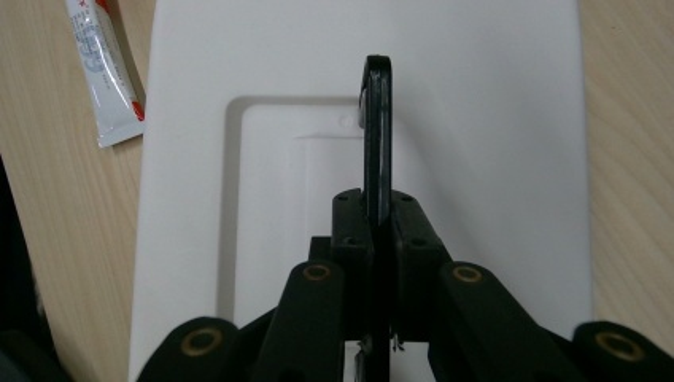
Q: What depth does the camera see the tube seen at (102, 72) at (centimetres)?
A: about 22.1 centimetres
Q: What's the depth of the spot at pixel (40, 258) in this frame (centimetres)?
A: about 22.4 centimetres
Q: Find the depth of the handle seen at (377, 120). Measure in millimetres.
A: about 93 millimetres
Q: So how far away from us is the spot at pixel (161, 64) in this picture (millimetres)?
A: about 186 millimetres
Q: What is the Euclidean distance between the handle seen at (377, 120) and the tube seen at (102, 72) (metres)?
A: about 0.214 metres
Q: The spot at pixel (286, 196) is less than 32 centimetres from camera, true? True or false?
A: true
